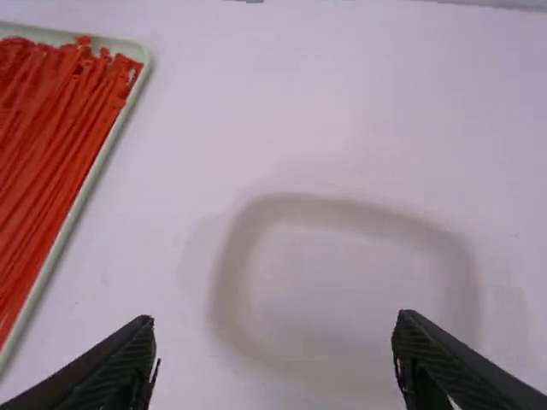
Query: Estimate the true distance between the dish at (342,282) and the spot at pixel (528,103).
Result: 25.5 cm
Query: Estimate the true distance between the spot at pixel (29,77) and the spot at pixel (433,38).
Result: 44.5 cm
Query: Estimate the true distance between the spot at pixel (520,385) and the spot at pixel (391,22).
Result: 40.6 cm
